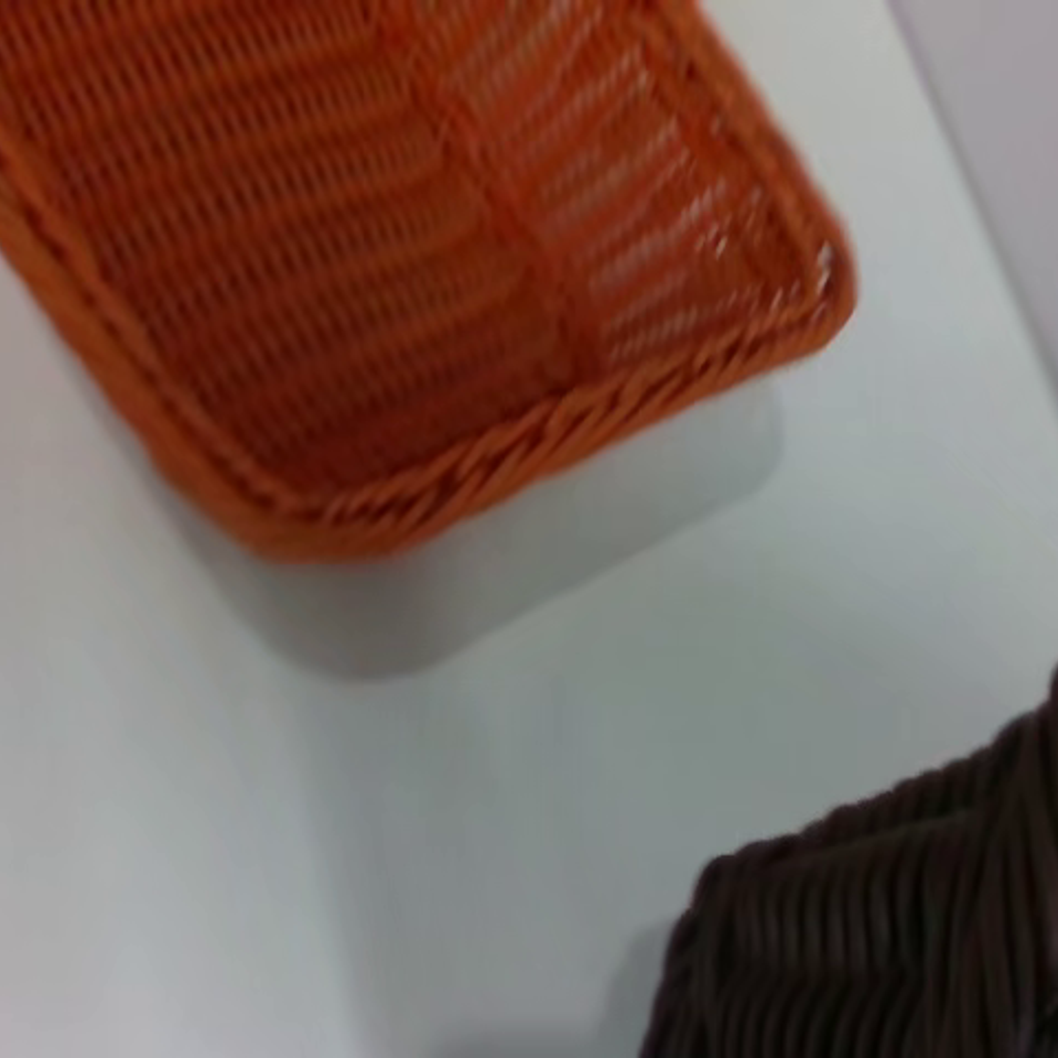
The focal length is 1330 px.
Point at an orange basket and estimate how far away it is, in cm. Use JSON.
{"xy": [380, 258], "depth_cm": 40.7}
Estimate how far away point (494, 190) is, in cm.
43.0
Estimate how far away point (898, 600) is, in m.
0.446
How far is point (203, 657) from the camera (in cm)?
34.9
